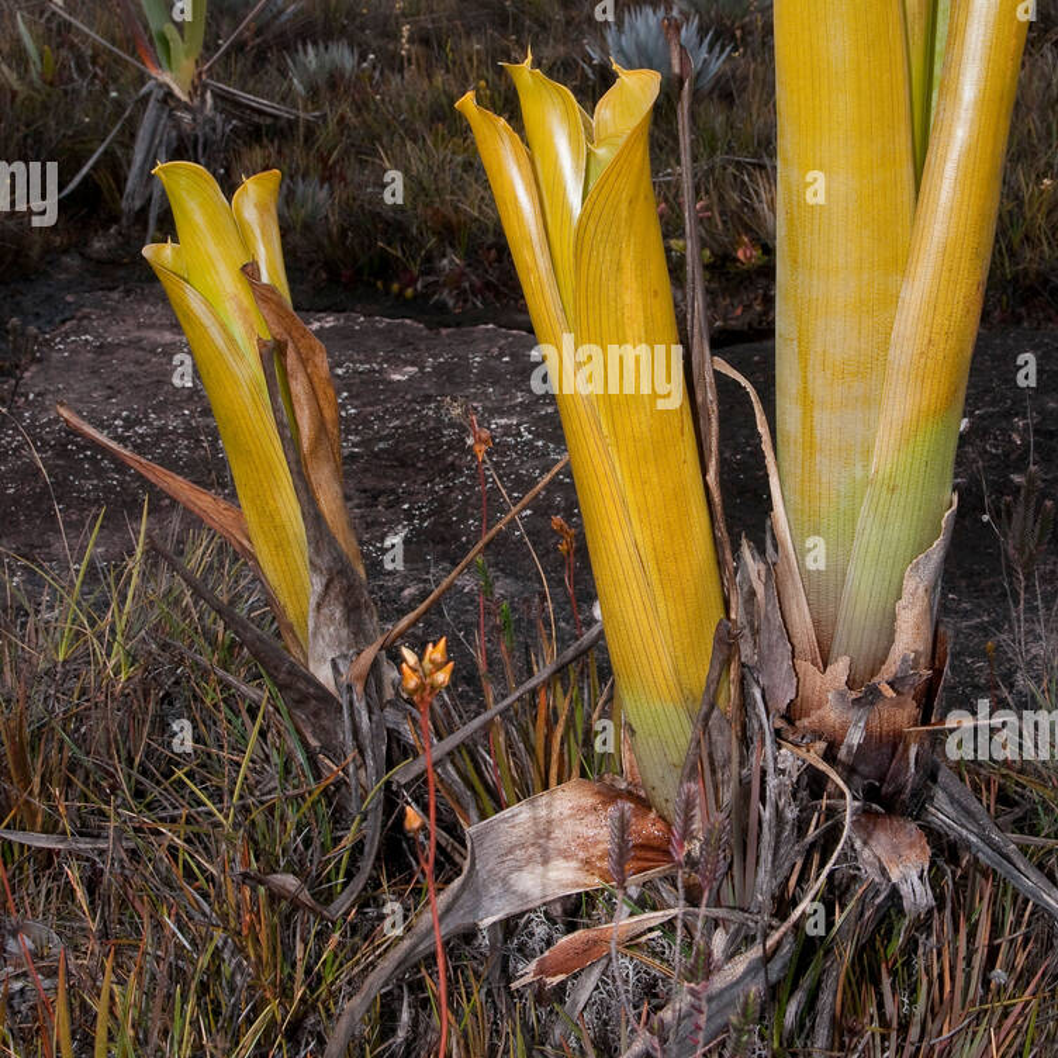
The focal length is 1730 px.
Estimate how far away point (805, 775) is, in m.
0.739
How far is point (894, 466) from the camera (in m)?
0.705
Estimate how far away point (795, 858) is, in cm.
73.5
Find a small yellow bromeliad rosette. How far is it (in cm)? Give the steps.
Position in the image: (616, 391)
Edge pixels: (528, 56), (668, 813)
Span in pixels = √((668 - 528)² + (813 - 56)²) = 770 px
Real span ≈ 31.4 cm
Distance = focal length · real span / span in pixels = 1730 · 31.4 / 770 = 70.5 cm
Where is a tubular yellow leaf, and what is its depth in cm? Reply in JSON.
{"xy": [972, 135], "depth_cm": 67.8}
